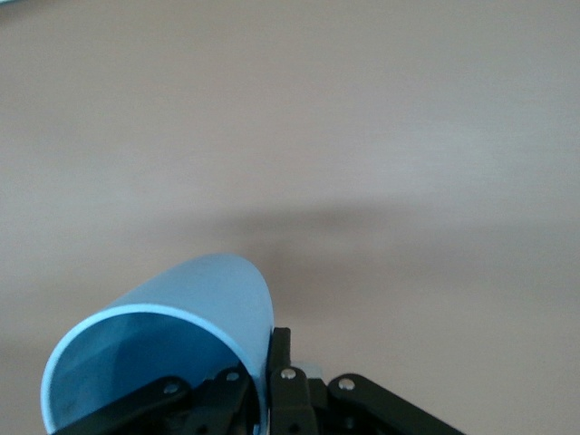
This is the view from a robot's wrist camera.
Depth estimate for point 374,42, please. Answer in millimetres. 353mm
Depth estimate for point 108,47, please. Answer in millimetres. 427mm
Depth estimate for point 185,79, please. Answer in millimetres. 406mm
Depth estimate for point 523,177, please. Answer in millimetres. 332mm
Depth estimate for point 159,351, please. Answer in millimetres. 174mm
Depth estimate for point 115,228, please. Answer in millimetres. 446mm
